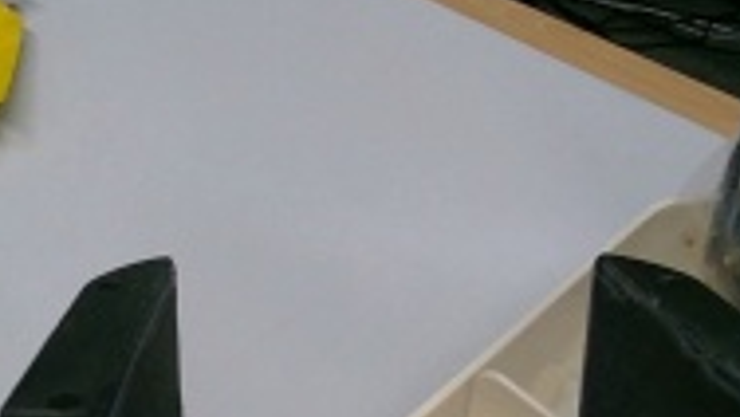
Query: Roughly how far is point (68, 29) from point (151, 186) in the actual scene? Give it in cm.
Result: 14.9 cm
Query: distance from point (186, 230) to point (269, 57)? Give it in cm.
Result: 14.5 cm
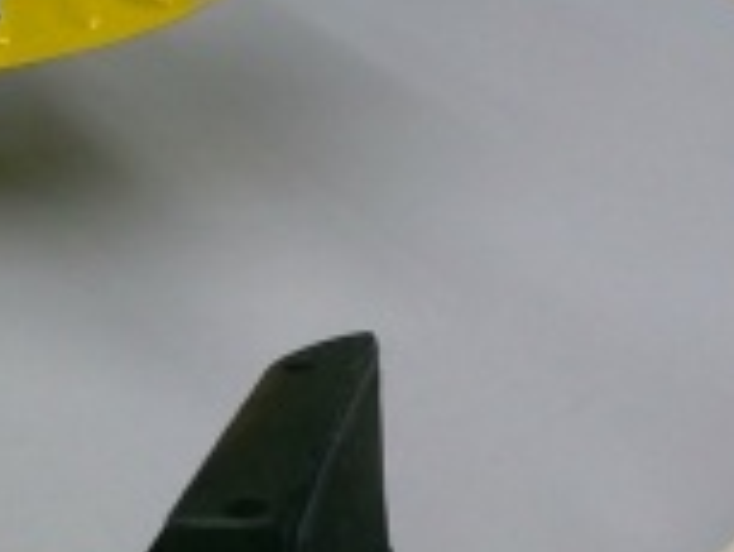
Query: Roughly how far is point (304, 324) from point (587, 434) in the actual scene? Give it in cm.
Result: 9.9 cm
Query: distance from point (486, 103) to point (496, 295)? Give it in cm.
Result: 11.7 cm
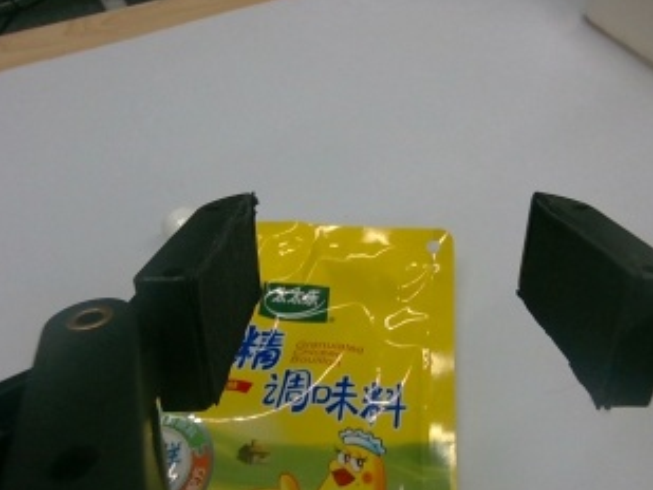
Query: Roughly how far is point (17, 60) from point (123, 427) in the actual scene? Give it in cm.
Result: 38.1 cm
Query: distance from point (163, 364) to point (506, 115)? Give it in cm.
Result: 29.9 cm
